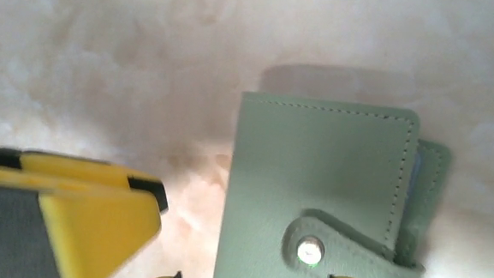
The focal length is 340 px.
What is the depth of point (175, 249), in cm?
19.5
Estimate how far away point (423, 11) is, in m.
0.11
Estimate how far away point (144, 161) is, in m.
0.20
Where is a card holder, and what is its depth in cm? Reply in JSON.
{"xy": [323, 170], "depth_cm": 11.9}
